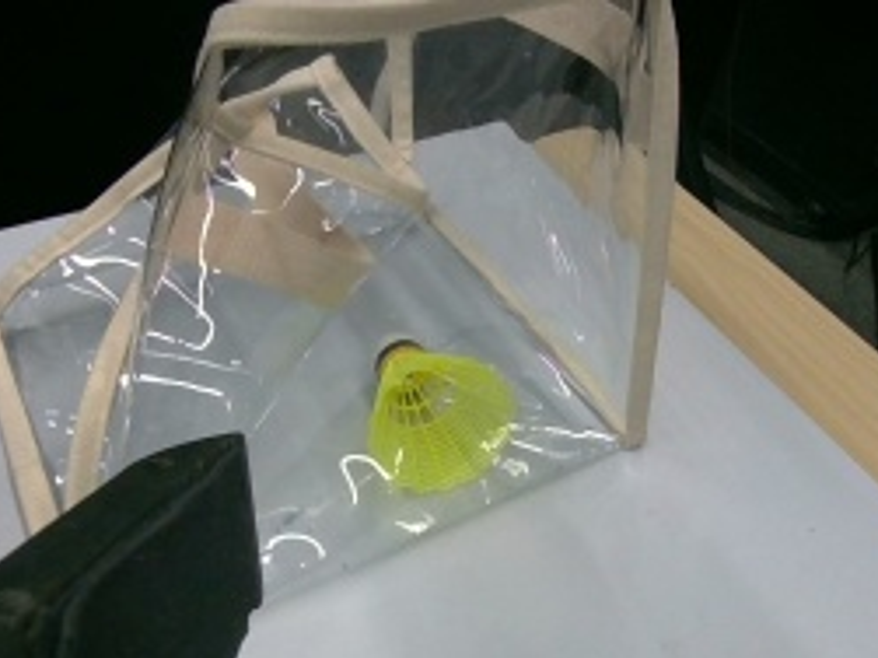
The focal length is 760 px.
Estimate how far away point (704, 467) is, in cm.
36.3
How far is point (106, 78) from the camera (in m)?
1.06
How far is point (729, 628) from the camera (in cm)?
31.1
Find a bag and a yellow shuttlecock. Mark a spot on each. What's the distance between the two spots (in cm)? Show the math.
Bag: at (355, 281), depth ≈ 32.5 cm
Yellow shuttlecock: at (442, 400), depth ≈ 33.7 cm
Offset across the image ≈ 6.2 cm
Depth offset = 33.7 - 32.5 = 1.2 cm
Straight-line distance = sqrt(offset across the image^2 + depth offset^2) = sqrt(6.2^2 + 1.2^2) = 6.3 cm
